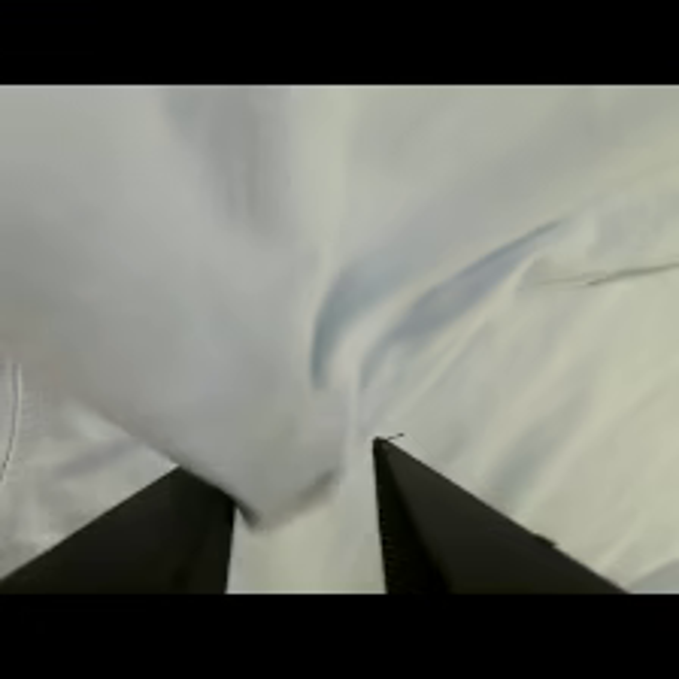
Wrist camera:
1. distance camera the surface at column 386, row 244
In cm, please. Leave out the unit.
20.1
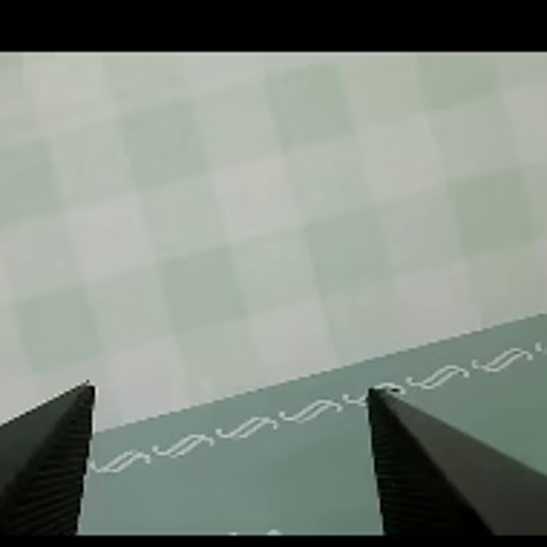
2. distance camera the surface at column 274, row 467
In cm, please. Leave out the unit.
35.9
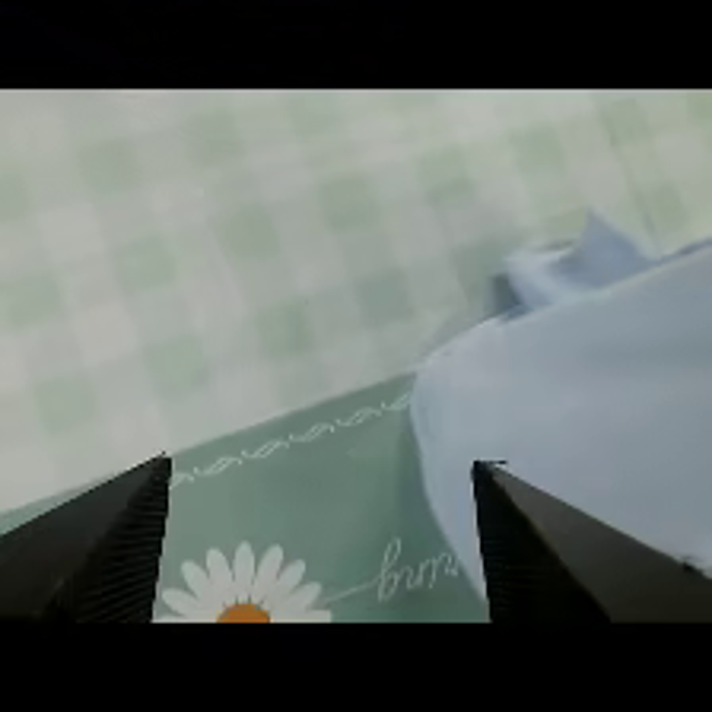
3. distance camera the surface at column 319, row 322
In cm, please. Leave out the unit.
53.7
